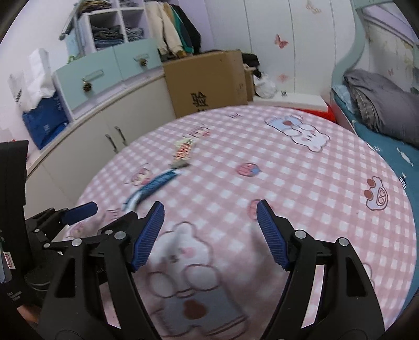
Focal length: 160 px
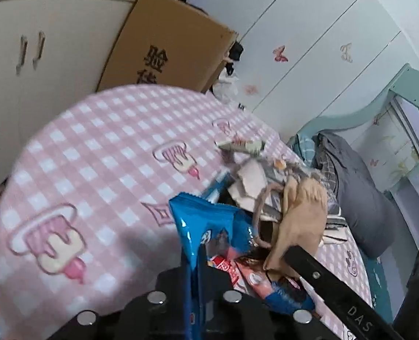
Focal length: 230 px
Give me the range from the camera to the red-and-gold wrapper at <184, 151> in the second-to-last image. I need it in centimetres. 27.4cm
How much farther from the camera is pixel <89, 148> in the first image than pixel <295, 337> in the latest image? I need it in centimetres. 53.7cm
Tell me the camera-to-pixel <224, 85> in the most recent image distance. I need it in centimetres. 138.1cm
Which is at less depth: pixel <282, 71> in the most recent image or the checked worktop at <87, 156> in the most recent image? the checked worktop at <87, 156> in the most recent image
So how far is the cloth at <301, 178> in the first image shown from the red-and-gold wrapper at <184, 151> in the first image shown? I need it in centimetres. 19.0cm
